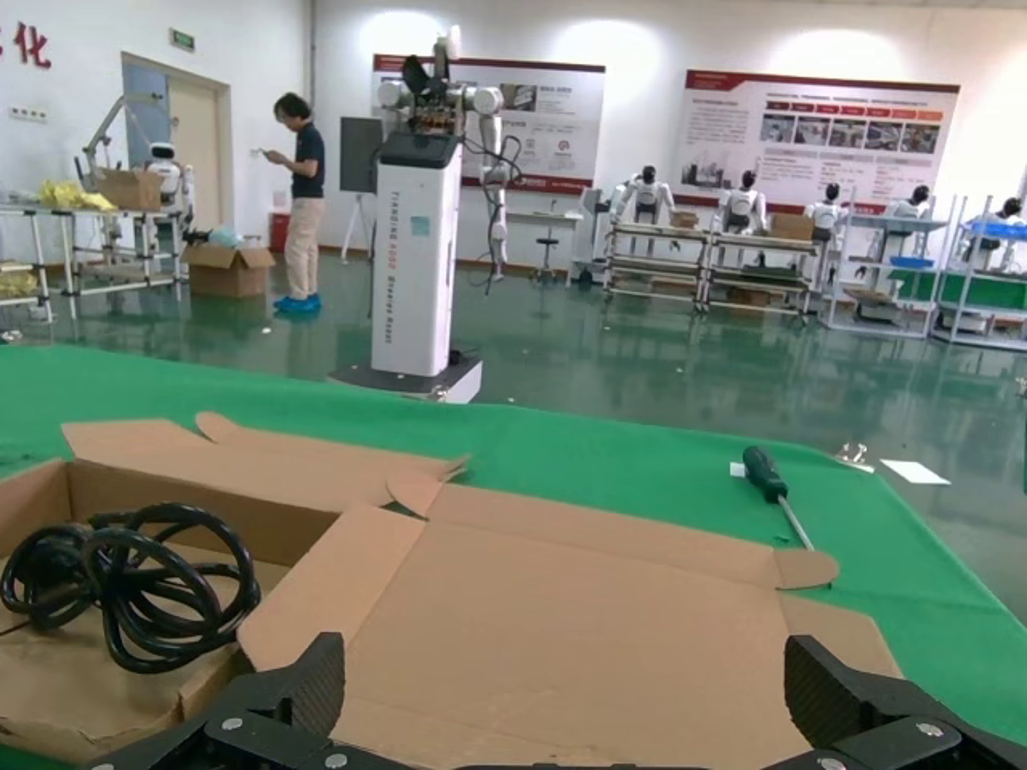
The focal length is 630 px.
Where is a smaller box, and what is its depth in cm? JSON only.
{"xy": [790, 225], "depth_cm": 593.0}
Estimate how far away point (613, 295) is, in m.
6.37
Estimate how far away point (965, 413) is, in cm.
371.7
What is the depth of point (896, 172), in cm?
598.2
